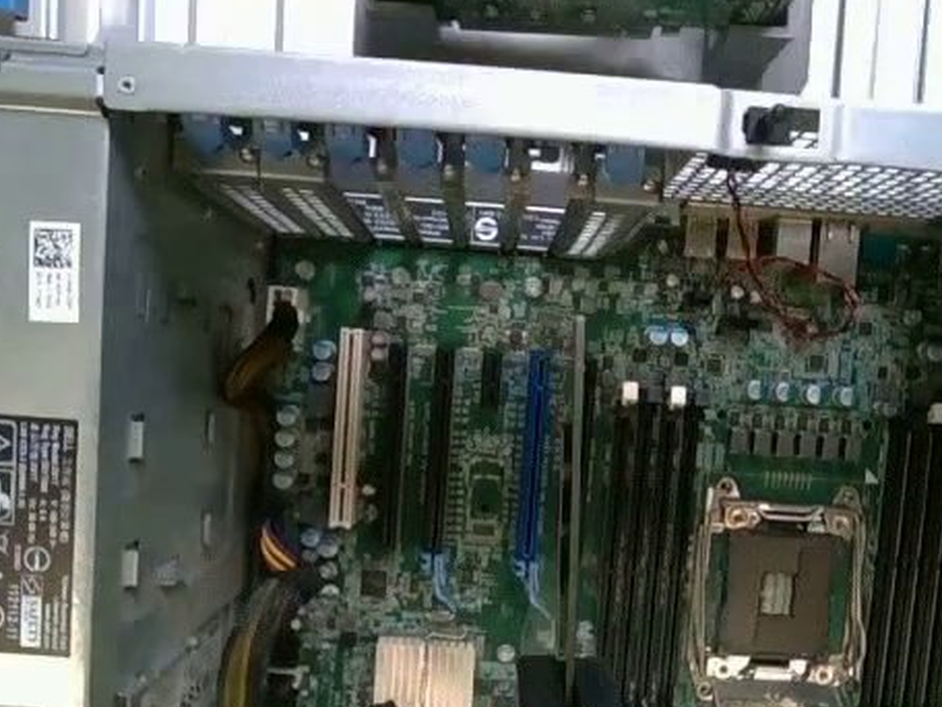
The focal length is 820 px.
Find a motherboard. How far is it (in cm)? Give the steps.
Pixel: (618, 459)
Edges: (271, 492), (889, 495)
Size in pixels = sqrt((889 - 271)^2 + (495 - 492)^2) = 618 px
Actual size: about 28.0 cm
Depth = focal length * actual size / size in pixels = 820 * 28.0 / 618 = 37.2 cm
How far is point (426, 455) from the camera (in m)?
0.361
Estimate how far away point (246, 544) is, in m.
0.363
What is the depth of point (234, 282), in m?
0.322
